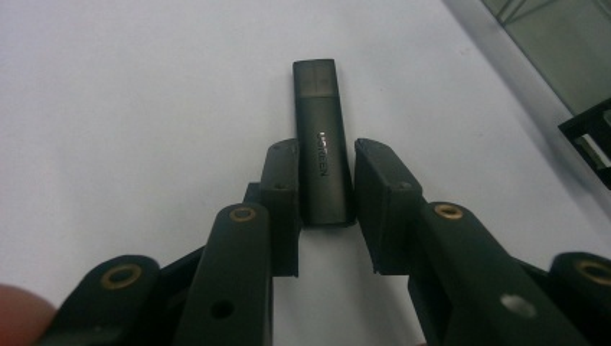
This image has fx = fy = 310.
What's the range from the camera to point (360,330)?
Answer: roughly 9.9 centimetres
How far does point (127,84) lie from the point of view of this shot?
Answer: roughly 12.2 centimetres
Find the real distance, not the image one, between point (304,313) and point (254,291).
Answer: roughly 5.7 centimetres
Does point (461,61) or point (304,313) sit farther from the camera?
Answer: point (461,61)
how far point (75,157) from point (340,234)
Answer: roughly 10.1 centimetres
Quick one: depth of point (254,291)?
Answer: roughly 5.1 centimetres
